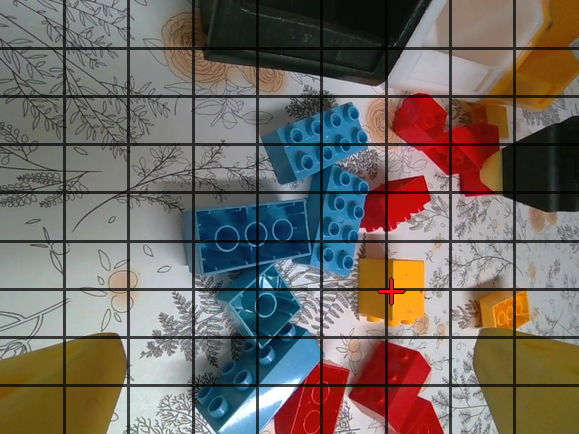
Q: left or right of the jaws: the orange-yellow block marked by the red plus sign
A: Right
